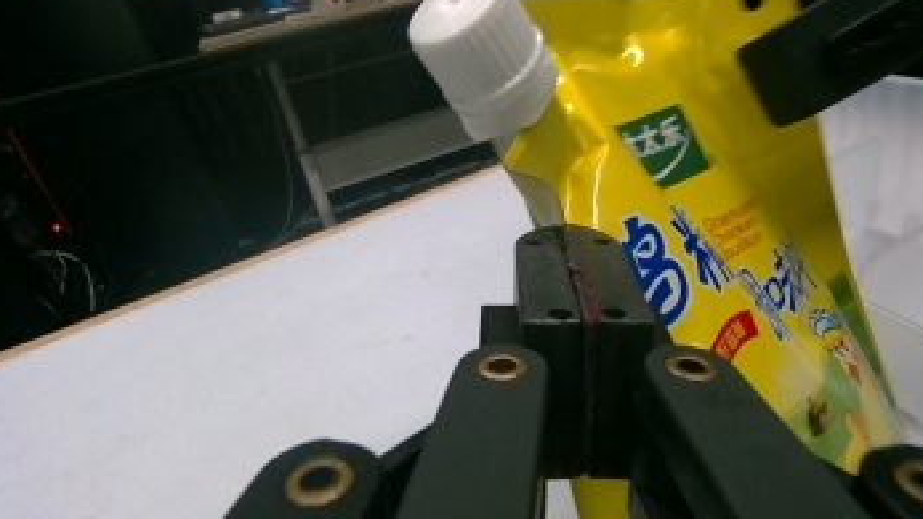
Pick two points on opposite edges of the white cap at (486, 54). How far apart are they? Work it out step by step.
Real size: about 1.8 cm
Opposite edges: (439, 85), (533, 24)
Size in pixels = sqrt((533 - 439)^2 + (85 - 24)^2) = 112 px
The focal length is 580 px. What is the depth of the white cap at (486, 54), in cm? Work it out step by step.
Depth = focal length * real size / size in pixels = 580 * 1.8 / 112 = 9.3 cm
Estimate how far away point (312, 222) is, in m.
1.78
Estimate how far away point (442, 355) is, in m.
0.33
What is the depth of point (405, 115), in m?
1.76
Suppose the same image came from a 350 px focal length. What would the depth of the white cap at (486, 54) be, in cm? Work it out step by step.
Depth = focal length * real size / size in pixels = 350 * 1.8 / 112 = 5.6 cm
